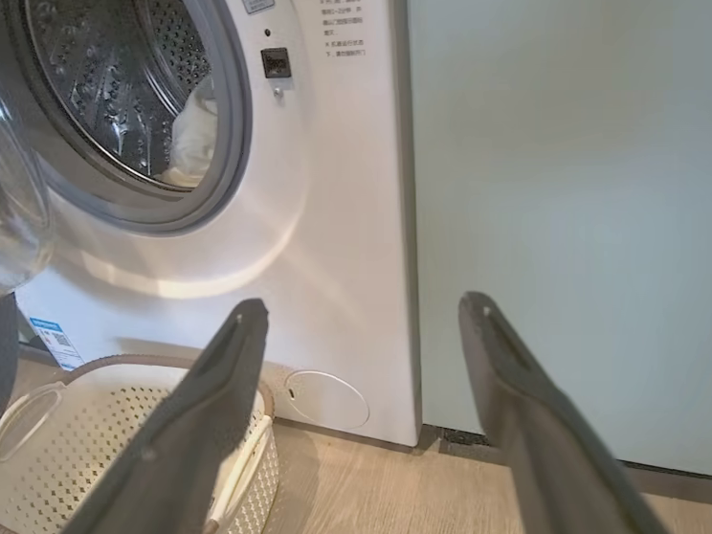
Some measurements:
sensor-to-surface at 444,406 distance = 21 inches.
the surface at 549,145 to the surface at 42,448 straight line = 25 inches.
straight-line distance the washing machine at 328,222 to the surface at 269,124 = 4 inches.
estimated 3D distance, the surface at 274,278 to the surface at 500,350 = 17 inches.
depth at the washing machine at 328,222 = 17 inches.
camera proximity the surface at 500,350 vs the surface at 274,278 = The surface at 500,350.
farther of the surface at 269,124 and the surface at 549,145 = The surface at 269,124.
